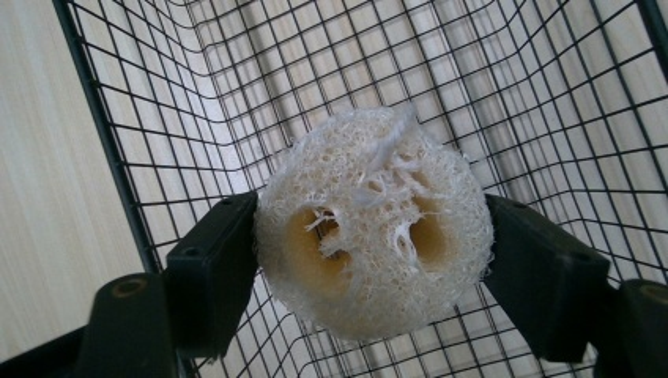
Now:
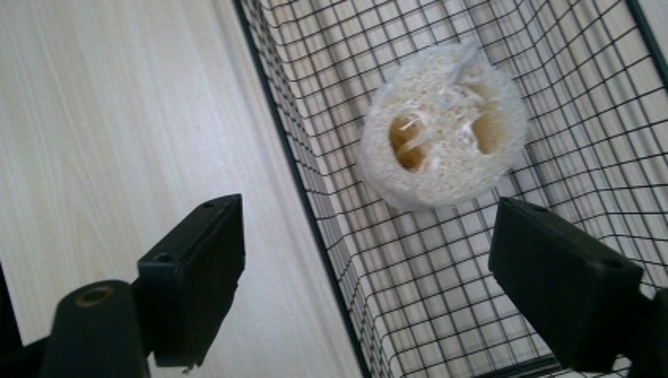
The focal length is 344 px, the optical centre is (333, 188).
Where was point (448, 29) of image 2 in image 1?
[415, 52]
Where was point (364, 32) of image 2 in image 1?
[309, 56]
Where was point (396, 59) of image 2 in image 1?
[348, 93]
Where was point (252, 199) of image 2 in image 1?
hidden
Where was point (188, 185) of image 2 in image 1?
[106, 245]
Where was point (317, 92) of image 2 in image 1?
[252, 134]
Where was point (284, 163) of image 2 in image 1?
hidden
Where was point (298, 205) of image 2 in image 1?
hidden
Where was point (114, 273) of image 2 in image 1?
[29, 344]
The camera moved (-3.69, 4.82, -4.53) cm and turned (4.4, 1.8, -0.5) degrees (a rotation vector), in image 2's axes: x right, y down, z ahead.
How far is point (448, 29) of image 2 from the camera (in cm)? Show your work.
Match in image 1: (415, 52)
Lens distortion: small
With the camera's turn undone = (415, 52) rotated by (-4.4, -1.8, 0.5) degrees = (403, 83)
Parallax in y = 83 − 29 = 54 px
Pixels from centre = 83 − 188 = -105 px
Depth = (focal length × move down − pixels from centre × move ahead) ÷ parallax = (344 × 4.82 − (-105) × (-4.53)) ÷ 54 = (1658.08 − 475.65) ÷ 54 = 1182.43 ÷ 54 = 21.9 cm
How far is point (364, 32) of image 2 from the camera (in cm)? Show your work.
Match in image 1: (309, 56)
Lens distortion: small
With the camera's turn undone = (309, 56) rotated by (-4.4, -1.8, 0.5) degrees = (300, 85)
Parallax in x = 300 − 364 = -64 px
Pixels from centre = 300 − 333 = -33 px
Depth = (focal length × move right − pixels from centre × move ahead) ÷ parallax = (344 × (-3.69) − (-33) × (-4.53)) ÷ (-64) = (-1269.36 − 149.49) ÷ (-64) = -1418.85 ÷ (-64) = 22.2 cm
